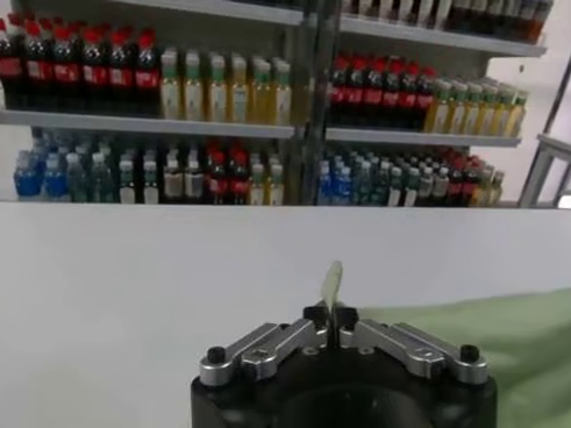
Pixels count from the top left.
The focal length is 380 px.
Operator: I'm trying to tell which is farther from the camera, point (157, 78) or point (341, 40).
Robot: point (341, 40)
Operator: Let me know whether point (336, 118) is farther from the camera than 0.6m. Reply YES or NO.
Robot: YES
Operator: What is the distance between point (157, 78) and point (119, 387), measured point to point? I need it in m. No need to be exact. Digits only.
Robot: 1.1
